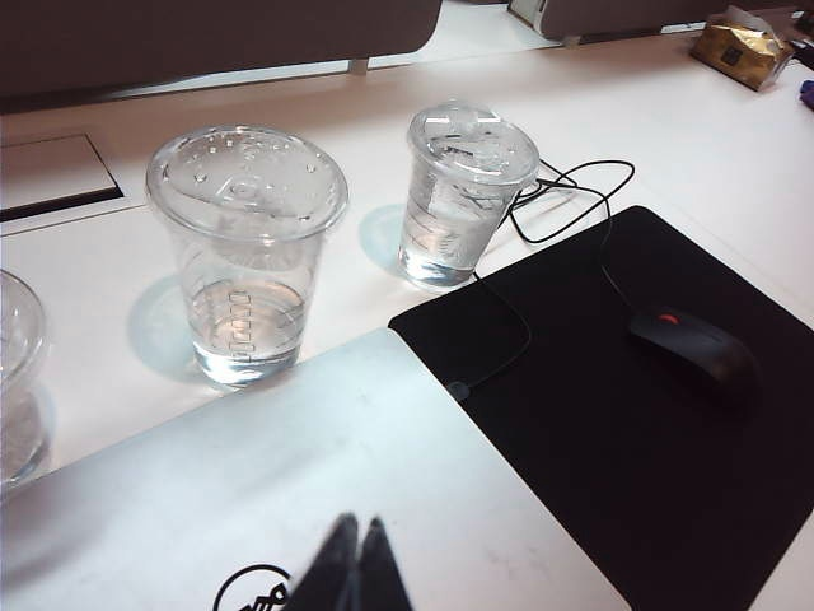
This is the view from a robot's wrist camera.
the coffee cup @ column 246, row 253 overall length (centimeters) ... 15
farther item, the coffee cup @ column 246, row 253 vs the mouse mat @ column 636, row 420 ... mouse mat
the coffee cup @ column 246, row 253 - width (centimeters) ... 9
